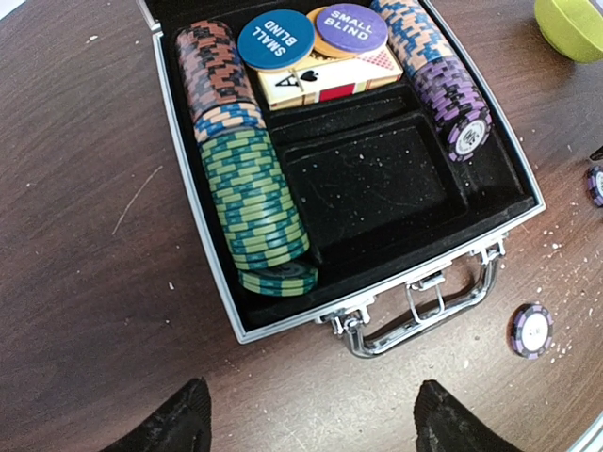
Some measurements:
Cropping away the upper part of the picture bit by bit, which of the metal handle or the blue button located at column 277, row 40 is the last to remain?
=> the metal handle
Which side of centre, left or right, is the only one the part of the case located at column 392, row 211 is present in?
=> right
